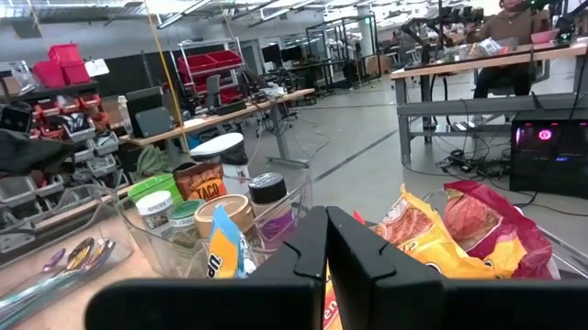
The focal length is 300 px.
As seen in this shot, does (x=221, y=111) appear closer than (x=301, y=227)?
No

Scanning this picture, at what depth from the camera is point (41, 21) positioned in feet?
13.263

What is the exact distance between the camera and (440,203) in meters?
0.239

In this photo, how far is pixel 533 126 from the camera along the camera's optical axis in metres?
1.792

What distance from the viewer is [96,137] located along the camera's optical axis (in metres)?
2.027

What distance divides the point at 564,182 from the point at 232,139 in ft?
7.295

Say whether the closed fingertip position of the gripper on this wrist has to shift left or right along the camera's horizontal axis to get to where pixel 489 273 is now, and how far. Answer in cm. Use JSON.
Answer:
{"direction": "right", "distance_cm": 9.2}

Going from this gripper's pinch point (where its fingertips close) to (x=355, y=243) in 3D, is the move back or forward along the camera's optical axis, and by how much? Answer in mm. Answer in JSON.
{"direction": "back", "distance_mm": 35}

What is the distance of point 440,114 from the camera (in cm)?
228.8

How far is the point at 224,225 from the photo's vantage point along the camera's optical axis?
224mm

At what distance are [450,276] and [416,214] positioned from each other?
0.063 meters

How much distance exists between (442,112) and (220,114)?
5.994 feet

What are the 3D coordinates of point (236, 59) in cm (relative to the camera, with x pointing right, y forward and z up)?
(-99.0, 497.4, 182.3)

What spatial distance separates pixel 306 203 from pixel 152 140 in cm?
211.0

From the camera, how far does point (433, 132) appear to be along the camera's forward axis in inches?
100.01

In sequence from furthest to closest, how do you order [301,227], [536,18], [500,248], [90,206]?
[536,18]
[90,206]
[500,248]
[301,227]

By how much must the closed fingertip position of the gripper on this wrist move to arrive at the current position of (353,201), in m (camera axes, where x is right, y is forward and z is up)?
(0.434, 2.188, -0.241)

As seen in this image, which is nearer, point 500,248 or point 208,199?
point 500,248

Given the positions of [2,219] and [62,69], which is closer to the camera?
[2,219]

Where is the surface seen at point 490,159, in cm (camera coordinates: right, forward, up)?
(154.5, 234.2, 6.8)

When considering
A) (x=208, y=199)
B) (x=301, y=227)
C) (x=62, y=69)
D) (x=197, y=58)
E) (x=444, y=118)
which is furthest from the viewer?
(x=197, y=58)

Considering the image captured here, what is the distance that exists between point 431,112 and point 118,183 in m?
2.423

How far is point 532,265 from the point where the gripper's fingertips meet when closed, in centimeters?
12.3

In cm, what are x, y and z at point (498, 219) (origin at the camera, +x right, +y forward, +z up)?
(12.6, 18.3, -3.2)

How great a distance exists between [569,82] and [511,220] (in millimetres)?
2740

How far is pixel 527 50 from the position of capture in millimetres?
1897

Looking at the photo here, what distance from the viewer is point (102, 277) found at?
17.39 inches
